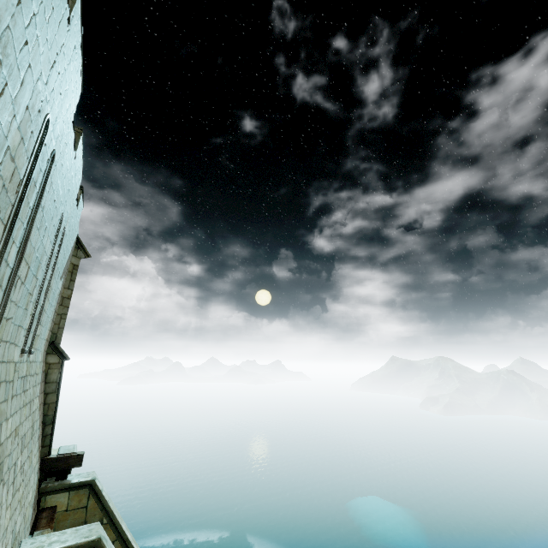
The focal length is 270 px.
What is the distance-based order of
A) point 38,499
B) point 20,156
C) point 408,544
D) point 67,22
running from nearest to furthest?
1. point 20,156
2. point 67,22
3. point 38,499
4. point 408,544

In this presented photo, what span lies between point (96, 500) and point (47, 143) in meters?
12.2

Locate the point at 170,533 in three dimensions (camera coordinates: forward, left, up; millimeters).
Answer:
(79500, 29937, -75152)

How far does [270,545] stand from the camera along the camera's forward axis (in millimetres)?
79250

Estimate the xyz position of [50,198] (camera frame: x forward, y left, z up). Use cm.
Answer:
(587, 478, 162)

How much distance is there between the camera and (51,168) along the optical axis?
5.32m

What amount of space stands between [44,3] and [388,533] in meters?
104

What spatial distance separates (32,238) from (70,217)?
4.51m

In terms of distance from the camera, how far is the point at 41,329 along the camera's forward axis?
8195 millimetres

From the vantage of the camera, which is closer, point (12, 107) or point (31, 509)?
point (12, 107)

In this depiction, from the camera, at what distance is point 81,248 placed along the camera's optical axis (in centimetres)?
1182

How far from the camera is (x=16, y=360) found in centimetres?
583

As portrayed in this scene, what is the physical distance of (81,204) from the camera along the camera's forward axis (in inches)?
426

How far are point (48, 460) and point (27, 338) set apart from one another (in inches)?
255

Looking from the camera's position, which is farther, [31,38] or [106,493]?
[106,493]

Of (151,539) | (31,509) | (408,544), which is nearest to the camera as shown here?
(31,509)

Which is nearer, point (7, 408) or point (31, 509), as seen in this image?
point (7, 408)

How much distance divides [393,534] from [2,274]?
10196 centimetres

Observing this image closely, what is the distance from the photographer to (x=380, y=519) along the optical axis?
77188 millimetres

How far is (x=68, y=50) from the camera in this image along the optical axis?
478 centimetres

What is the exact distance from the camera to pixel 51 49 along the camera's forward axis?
3992 mm

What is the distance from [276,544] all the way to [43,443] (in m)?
98.4

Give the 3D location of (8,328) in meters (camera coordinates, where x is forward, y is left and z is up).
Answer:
(4.94, 4.78, -0.98)
